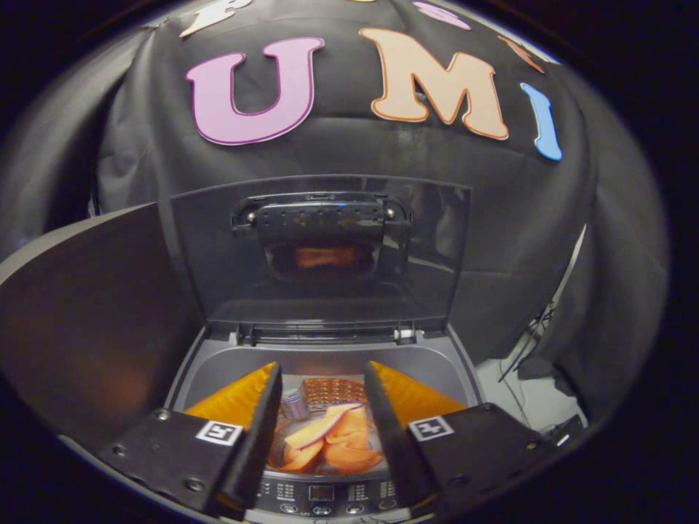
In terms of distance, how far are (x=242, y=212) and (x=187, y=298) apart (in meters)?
0.18

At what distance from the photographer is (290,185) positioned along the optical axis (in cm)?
22.9

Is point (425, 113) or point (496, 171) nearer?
point (425, 113)

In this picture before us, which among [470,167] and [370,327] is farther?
[470,167]

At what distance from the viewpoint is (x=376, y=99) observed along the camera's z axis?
338mm

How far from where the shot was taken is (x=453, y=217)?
25.8 cm

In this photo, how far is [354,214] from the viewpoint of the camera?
0.24 meters

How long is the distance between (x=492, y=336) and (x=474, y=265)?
361 mm

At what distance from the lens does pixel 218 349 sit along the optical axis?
10.43 inches

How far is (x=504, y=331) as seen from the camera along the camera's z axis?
26.43 inches

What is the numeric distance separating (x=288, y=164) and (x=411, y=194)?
28.5cm

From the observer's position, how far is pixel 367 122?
0.37m

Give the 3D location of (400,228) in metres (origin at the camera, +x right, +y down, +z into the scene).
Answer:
(0.057, -0.042, 0.259)

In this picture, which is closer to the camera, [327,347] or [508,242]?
[327,347]

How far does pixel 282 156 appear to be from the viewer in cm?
40.6

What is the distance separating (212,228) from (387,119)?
0.37 meters

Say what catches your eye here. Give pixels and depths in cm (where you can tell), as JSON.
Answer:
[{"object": "top-loading washing machine", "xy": [438, 364], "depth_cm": 27.6}, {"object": "control panel", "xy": [322, 494]}, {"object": "dark curved panel", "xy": [89, 313]}, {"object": "lid handle", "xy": [322, 217], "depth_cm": 24.2}]

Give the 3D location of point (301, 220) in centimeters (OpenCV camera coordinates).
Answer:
(-4.9, -5.0, 24.2)
